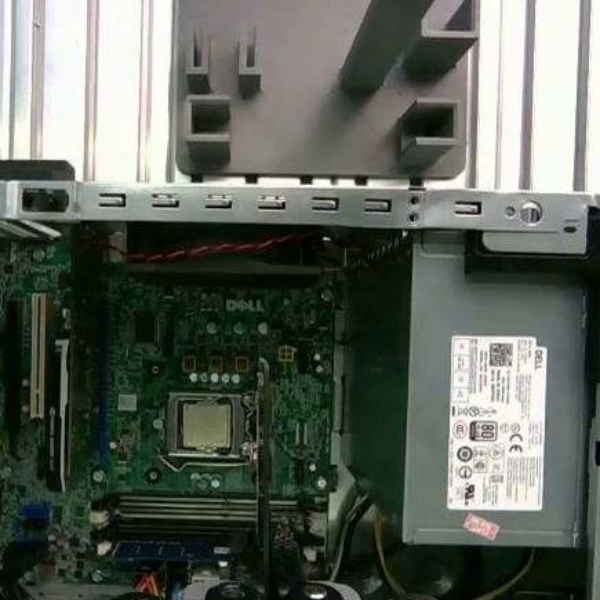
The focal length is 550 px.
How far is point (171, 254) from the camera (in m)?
0.236
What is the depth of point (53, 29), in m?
0.393
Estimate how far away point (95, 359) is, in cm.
35.7
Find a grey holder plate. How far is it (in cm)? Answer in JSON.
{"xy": [295, 88], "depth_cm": 38.7}
